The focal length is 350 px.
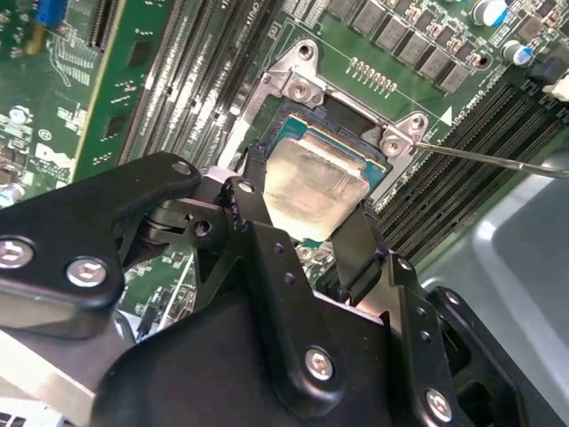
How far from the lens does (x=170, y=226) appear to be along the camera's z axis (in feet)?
0.330

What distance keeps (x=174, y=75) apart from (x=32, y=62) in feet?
0.186

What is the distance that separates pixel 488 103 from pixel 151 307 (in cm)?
21.2

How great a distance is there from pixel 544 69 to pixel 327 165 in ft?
0.270

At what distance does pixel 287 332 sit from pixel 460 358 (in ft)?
0.206

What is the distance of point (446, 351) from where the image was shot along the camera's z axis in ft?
0.333

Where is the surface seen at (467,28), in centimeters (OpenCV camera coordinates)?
(6.8, -6.8, 12.8)

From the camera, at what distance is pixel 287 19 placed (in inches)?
5.04

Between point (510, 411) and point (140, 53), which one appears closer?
point (510, 411)

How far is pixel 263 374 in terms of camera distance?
62mm

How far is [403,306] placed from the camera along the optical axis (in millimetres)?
92

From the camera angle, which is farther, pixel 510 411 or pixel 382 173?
pixel 382 173

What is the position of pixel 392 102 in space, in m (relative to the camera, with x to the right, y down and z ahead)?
(0.045, -0.045, 0.145)

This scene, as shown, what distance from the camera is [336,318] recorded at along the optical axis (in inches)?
3.33

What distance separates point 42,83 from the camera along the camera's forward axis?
0.468ft

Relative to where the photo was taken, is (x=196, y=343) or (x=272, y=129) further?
(x=272, y=129)

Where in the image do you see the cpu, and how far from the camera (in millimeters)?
(313, 178), 140 millimeters

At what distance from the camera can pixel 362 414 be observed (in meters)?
0.065
